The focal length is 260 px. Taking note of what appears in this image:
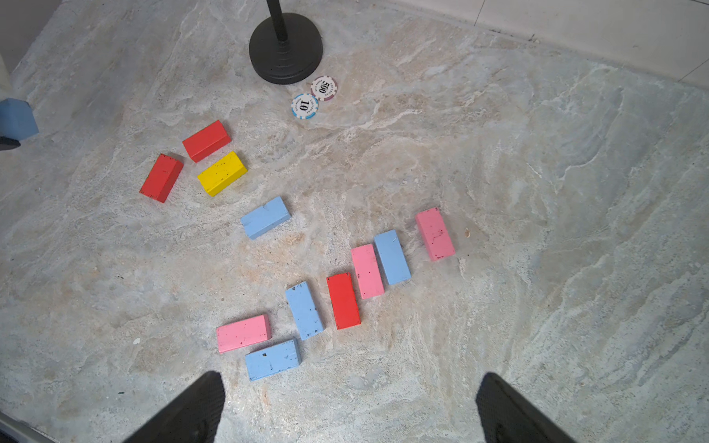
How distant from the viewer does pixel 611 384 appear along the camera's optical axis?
302 millimetres

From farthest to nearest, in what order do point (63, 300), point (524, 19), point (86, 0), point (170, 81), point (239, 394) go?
point (86, 0) > point (170, 81) > point (524, 19) > point (63, 300) > point (239, 394)

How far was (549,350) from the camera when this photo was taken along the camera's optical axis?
31.2cm

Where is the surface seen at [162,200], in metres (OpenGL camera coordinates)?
(-0.273, 0.027, -0.370)

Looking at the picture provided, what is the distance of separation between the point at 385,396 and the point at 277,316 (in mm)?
157

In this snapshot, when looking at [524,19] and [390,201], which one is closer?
[390,201]

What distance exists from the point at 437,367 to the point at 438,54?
1.362 ft

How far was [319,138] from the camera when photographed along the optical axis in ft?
1.282

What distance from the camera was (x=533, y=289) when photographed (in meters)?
0.330

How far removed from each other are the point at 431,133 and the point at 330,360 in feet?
1.036

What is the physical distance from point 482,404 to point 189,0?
0.655 m

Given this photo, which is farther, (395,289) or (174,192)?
(174,192)

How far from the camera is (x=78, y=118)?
415mm

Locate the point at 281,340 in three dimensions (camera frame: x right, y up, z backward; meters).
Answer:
(-0.091, -0.139, -0.322)

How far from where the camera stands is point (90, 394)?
31.1 centimetres

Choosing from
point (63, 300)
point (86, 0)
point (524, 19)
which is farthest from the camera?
point (86, 0)

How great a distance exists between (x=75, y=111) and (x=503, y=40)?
26.89 inches

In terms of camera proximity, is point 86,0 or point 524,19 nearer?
point 524,19

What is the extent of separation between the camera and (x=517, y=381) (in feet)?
1.000

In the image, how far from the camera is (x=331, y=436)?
0.294m

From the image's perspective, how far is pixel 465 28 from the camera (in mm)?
429

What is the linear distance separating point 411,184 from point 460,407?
25.9cm

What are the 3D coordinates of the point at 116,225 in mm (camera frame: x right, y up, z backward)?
(-339, -6, -367)
